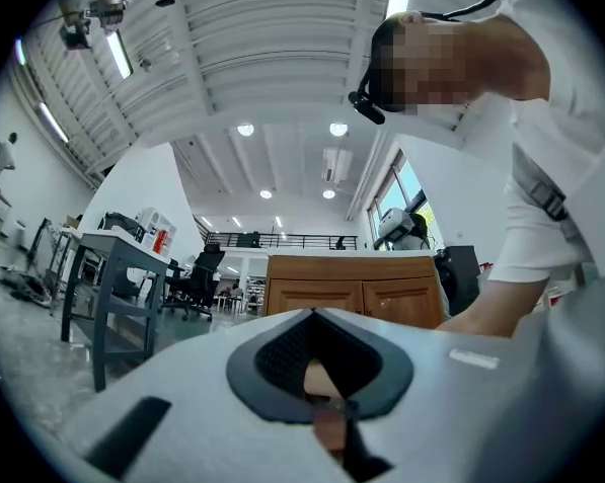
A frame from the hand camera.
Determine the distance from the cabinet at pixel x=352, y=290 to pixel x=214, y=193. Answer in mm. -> 9971 mm.
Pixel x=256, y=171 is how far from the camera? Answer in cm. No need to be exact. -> 685 cm.
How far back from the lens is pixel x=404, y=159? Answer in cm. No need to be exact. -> 369 cm.
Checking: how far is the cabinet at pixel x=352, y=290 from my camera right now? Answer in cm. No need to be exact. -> 42 cm.
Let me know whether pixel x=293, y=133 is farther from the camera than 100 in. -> Yes.
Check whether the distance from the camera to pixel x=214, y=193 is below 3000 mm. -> No.
